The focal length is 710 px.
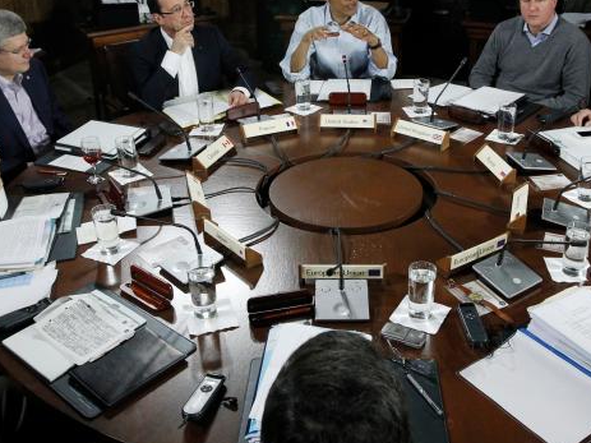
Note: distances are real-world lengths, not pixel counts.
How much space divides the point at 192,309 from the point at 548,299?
34.0 inches

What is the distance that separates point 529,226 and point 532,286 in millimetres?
304

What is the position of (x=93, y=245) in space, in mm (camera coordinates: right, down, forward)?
(-570, 65, 2045)

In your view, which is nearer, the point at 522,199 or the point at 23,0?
the point at 522,199

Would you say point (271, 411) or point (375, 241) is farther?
point (375, 241)

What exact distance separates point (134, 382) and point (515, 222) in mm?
1097

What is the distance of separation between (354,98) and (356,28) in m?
0.47

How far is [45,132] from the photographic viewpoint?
121 inches

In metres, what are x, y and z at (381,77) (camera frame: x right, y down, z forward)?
(0.40, -0.68, 3.27)

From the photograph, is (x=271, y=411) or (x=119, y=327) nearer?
(x=271, y=411)

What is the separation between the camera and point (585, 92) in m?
3.11

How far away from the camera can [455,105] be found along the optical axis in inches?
111

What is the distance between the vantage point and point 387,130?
107 inches

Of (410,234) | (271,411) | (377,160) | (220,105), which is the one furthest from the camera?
(220,105)

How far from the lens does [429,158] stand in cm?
247

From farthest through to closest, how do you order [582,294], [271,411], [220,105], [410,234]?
[220,105] → [410,234] → [582,294] → [271,411]

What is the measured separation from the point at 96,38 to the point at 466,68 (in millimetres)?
2764

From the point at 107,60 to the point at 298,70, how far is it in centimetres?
99

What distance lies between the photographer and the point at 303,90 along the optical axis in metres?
2.85

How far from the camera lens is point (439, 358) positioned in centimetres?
158

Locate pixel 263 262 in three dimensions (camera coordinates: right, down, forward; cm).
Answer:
(-8, 11, 192)

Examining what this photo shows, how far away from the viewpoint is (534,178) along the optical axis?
2.28 m

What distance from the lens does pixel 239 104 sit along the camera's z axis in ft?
9.51
